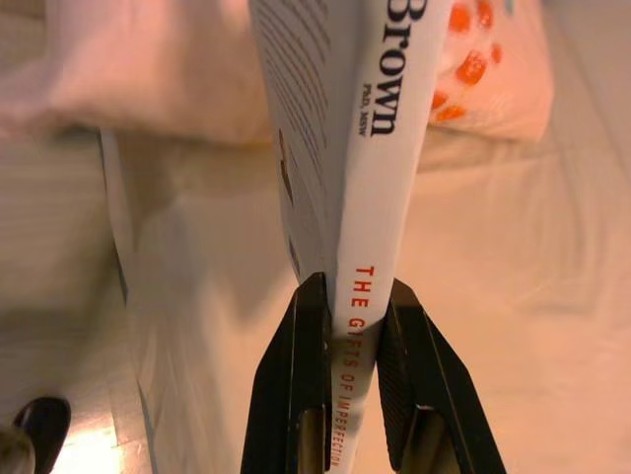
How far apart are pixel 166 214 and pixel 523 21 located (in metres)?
0.458

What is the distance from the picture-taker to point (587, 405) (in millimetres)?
479

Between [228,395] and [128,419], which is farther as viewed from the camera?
[128,419]

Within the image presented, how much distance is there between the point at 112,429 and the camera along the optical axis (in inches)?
24.88

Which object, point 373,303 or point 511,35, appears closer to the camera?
point 373,303

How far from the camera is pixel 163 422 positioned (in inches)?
13.98

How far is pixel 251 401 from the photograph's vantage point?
0.067 metres

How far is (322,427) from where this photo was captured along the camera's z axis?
2.67 inches

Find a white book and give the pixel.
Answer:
(345, 149)

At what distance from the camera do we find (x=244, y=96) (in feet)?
1.055

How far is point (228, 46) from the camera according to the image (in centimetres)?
29.3

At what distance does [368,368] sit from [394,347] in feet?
0.065

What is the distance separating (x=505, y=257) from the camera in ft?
1.615

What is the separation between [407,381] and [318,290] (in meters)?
0.028

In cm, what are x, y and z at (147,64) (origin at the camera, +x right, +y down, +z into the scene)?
(-11.7, -11.6, 27.6)

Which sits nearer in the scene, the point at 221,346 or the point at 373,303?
the point at 373,303

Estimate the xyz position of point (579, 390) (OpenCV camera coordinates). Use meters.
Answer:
(0.310, 0.187, 0.479)

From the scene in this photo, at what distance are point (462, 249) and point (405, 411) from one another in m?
0.419
